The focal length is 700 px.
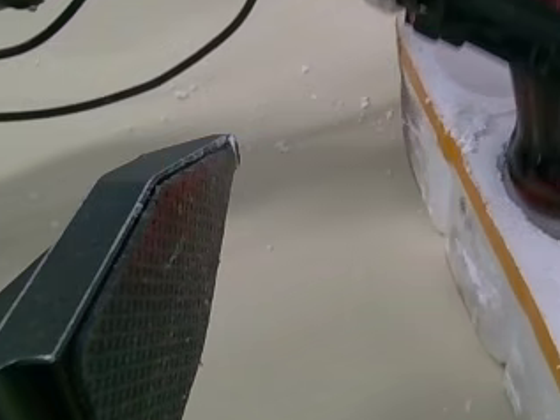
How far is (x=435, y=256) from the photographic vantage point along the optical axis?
387mm

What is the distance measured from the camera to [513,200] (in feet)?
0.96

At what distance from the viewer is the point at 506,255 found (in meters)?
0.28

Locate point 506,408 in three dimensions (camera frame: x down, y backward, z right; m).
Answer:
(0.095, -0.334, 0.108)

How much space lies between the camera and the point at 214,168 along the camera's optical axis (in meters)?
0.10

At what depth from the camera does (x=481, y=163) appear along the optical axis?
304 millimetres

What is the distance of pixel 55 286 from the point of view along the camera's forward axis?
0.07m

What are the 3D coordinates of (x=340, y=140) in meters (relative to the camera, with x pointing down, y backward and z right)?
(-0.044, -0.441, 0.038)

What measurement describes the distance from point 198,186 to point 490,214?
221 mm

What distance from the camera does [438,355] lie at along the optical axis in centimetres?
35.4

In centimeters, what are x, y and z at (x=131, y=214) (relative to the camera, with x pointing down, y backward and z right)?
(0.0, -7.4, -1.5)

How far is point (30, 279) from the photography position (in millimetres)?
68

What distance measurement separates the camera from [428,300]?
37.3 cm

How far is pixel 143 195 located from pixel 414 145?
1.058 ft

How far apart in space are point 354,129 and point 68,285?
0.39 meters
